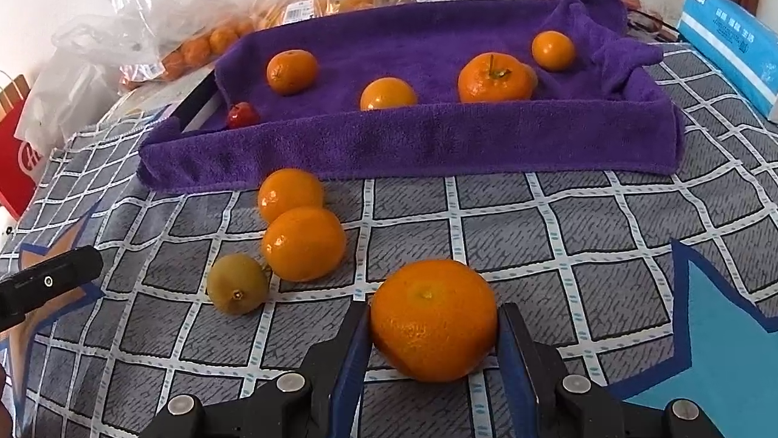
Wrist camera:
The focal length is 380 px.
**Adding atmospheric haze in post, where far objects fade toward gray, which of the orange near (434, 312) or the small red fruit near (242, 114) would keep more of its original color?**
the orange

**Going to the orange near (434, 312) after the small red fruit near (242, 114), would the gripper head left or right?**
right

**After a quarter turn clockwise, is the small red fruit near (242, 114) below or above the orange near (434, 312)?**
above

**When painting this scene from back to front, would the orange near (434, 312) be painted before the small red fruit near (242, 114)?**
no

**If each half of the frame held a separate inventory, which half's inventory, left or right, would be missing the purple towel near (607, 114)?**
left

